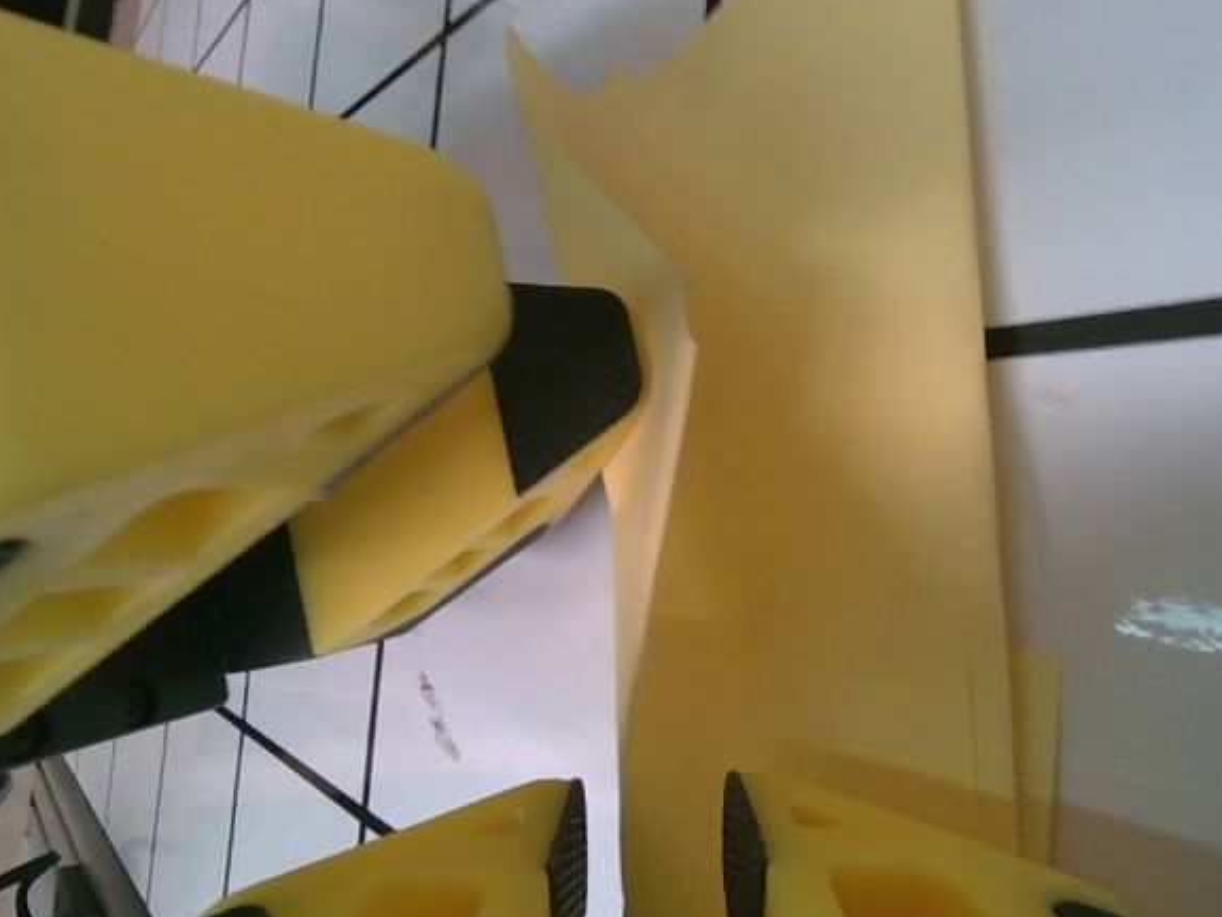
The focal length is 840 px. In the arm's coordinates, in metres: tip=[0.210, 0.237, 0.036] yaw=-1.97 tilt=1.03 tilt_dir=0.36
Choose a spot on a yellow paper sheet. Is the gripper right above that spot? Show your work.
Yellow paper sheet: pixel (824, 637)
Going straight down, the gripper lands at: (809, 796)
Gap right in the picture ≈ 0.006 m
Gap up in the picture ≈ 0.020 m
Picture right, in the arm's axes = (cos(yaw), sin(yaw)) = (cos(-1.97), sin(-1.97)) = (-0.389, -0.921)
Picture up, in the arm's axes = (-sin(yaw), cos(yaw)) = (0.921, -0.389)
Move = gap right × picture right + gap up × picture up = 0.006 × (-0.389, -0.921) + 0.020 × (0.921, -0.389) = (0.016, -0.013) m
New position = tip + move = (0.210, 0.237) + (0.016, -0.013) = (0.226, 0.224) m
Distance to move = √(0.016² + (-0.013)²) = 0.021 m
Lined up (within 0.02 m)? 0.021 ≥ 0.02, so no
